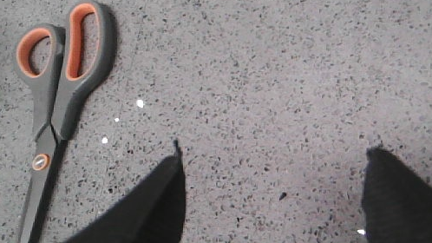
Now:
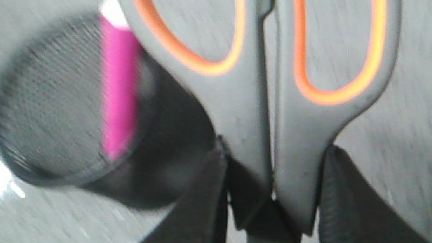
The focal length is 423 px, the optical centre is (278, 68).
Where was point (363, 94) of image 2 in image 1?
moved
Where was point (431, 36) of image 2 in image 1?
out of view
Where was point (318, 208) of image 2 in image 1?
on the gripper
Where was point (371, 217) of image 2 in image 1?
on the gripper
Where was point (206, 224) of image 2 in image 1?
on the gripper
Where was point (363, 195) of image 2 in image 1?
on the gripper
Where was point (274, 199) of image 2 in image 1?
moved
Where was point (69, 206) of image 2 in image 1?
out of view
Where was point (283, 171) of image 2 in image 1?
moved
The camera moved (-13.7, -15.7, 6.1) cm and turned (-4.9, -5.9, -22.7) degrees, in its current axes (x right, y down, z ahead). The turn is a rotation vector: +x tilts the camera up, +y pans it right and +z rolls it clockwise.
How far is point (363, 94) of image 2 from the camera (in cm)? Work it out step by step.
Same point in image 1: it moved, so can't triangulate
Estimated depth ≈ 10.3 cm
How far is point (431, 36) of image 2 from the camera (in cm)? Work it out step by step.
Same point in image 1: out of view, so can't triangulate
Estimated depth ≈ 29.1 cm
